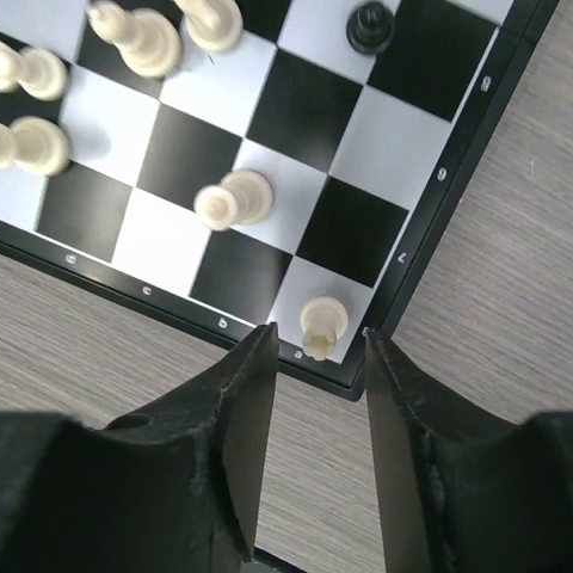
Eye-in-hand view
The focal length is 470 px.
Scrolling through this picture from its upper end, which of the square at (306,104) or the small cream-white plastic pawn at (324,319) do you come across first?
The square.
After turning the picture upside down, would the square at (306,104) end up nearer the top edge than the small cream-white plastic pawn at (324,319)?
No.
